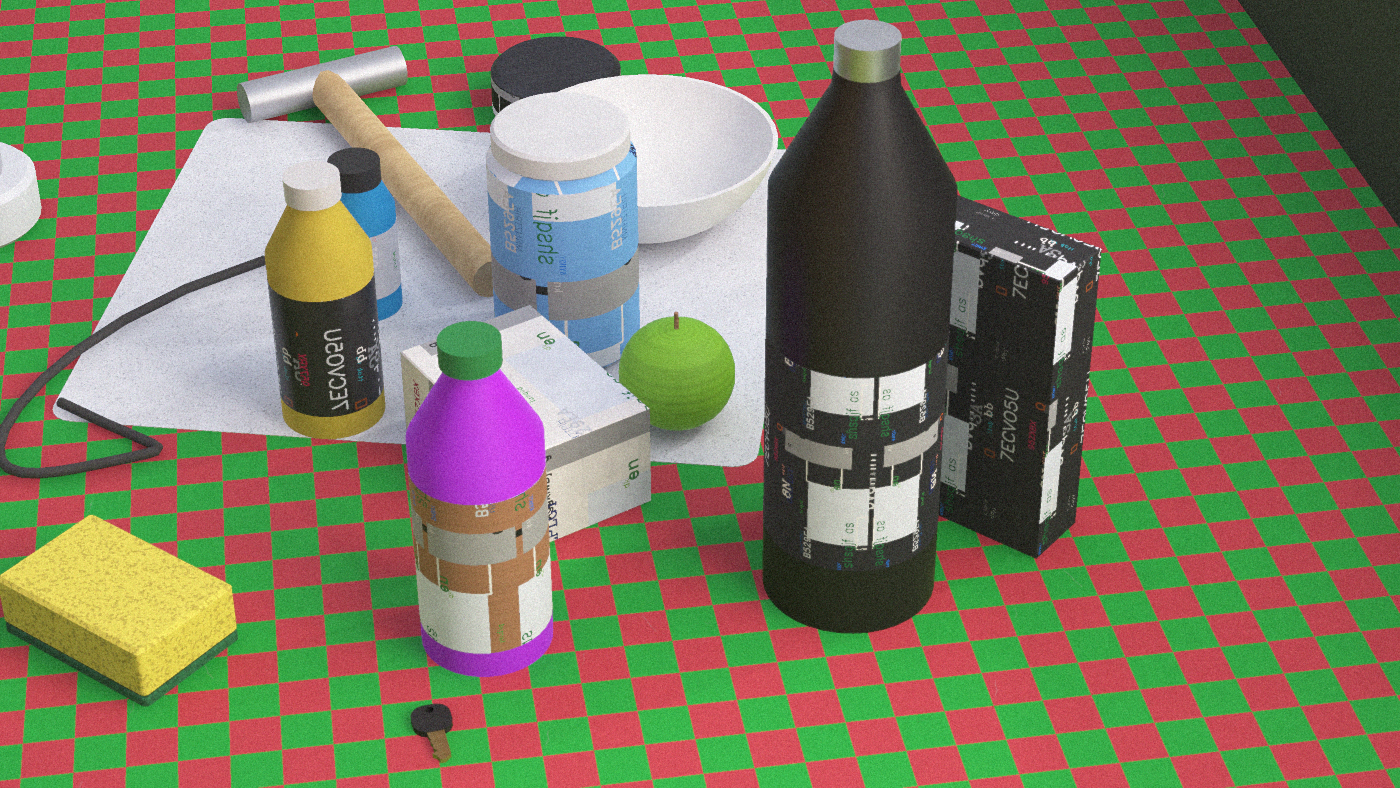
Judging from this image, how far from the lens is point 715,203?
1.603m

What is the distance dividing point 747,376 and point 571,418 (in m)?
0.168

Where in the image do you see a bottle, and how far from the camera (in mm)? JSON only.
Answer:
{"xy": [479, 512], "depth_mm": 1268}

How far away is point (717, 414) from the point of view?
148.4 cm

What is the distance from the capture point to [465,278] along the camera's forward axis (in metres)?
1.602

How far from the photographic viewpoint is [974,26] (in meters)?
1.886

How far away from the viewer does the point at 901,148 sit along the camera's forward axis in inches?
47.95

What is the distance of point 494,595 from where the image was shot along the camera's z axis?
1298 mm

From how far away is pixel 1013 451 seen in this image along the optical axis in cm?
137.4

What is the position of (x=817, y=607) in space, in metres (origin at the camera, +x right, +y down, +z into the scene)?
(0.058, 0.106, 1.347)

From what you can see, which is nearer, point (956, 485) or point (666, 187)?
point (956, 485)

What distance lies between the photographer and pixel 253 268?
1628 millimetres

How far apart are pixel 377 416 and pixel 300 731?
25.3 cm

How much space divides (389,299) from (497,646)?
33.0 centimetres

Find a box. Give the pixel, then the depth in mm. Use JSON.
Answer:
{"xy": [1016, 377], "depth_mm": 1349}

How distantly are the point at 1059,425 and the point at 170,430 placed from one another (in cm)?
49.2

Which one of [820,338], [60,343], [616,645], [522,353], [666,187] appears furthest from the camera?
[666,187]

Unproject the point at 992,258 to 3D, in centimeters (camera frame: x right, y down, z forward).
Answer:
(14.3, -6.6, 132.2)

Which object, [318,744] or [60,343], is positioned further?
[60,343]
